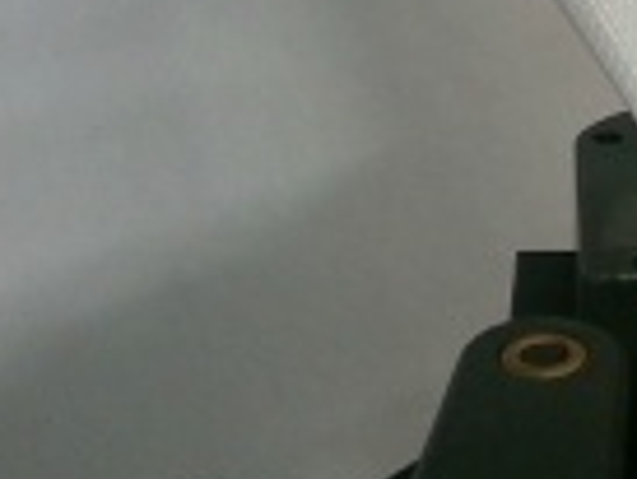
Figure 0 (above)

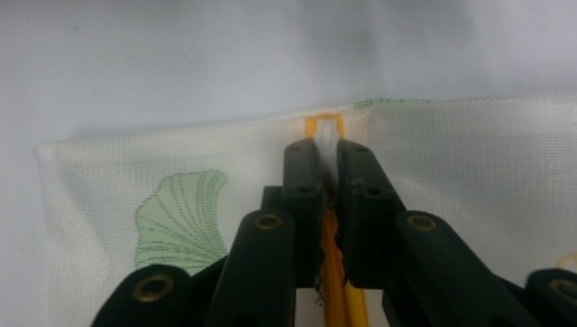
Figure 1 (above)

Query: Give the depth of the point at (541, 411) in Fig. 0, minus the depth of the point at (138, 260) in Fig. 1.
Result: -2.0 inches
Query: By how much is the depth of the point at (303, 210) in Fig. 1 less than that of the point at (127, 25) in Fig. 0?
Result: 2.6 inches
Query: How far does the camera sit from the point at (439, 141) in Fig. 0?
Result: 6.0 inches
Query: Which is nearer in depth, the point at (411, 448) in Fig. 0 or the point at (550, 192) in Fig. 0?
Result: the point at (411, 448) in Fig. 0
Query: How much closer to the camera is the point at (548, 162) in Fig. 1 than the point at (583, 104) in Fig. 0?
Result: 2.0 inches
